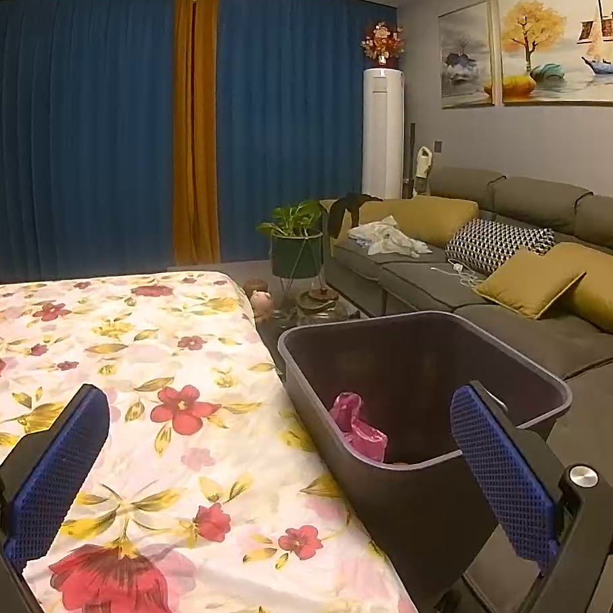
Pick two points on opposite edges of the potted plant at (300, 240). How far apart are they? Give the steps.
Physical size ≈ 18.8 cm
Edge pixels: (270, 248), (321, 235)
Size in pixels = √((321 − 270)² + (248 − 235)²) = 53 px
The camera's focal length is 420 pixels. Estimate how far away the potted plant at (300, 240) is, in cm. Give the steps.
Depth = focal length × physical size / size in pixels = 420 × 18.8 / 53 = 149.0 cm
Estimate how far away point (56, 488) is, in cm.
7.5
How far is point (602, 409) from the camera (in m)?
0.822
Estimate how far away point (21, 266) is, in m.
2.872
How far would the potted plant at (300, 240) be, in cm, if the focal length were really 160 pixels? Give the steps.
Depth = focal length × physical size / size in pixels = 160 × 18.8 / 53 = 56.8 cm
